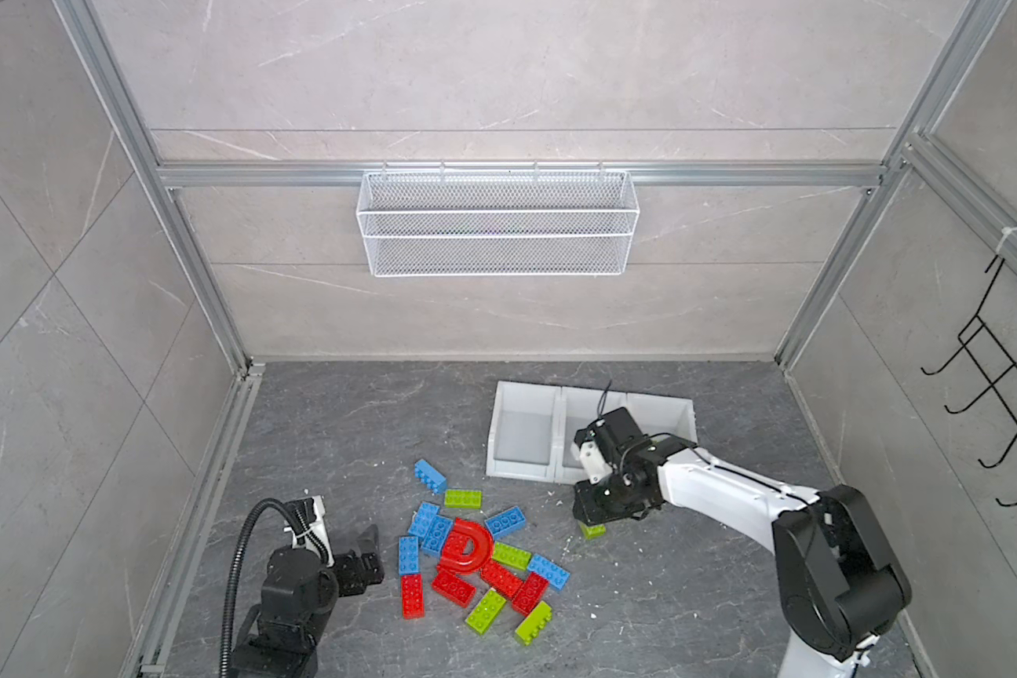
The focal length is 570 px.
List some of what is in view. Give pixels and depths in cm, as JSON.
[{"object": "green lego brick", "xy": [534, 622], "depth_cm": 84.8}, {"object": "blue lego brick", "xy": [508, 522], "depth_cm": 96.5}, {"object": "white wire mesh basket", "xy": [442, 209], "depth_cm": 93.5}, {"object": "blue lego brick", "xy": [407, 547], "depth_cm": 93.5}, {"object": "blue lego brick", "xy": [423, 470], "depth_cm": 102.3}, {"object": "red lego brick", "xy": [532, 589], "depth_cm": 89.6}]
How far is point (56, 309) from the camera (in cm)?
74.6
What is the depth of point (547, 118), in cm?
87.6
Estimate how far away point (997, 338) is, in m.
0.755
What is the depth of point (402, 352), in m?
1.260
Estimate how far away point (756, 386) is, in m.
1.199
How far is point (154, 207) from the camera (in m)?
0.953
